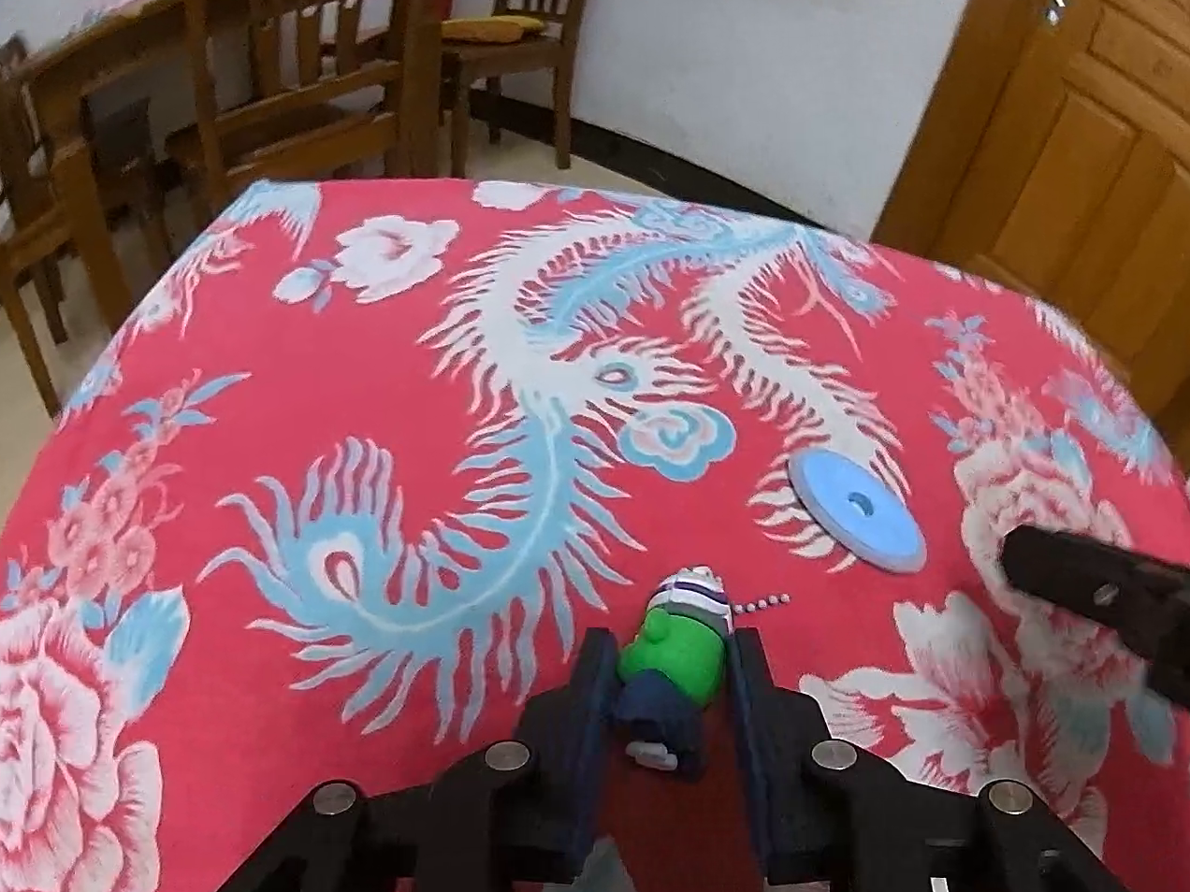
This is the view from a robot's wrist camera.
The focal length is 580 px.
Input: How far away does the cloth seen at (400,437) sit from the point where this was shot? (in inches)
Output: The camera is 6.3 in from the cloth seen at (400,437).
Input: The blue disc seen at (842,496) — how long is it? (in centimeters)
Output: My estimate is 5.4 cm.
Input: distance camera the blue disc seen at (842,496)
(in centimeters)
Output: Approximately 17.7 cm.
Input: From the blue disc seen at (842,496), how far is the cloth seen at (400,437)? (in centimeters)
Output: Just about 13.7 cm.
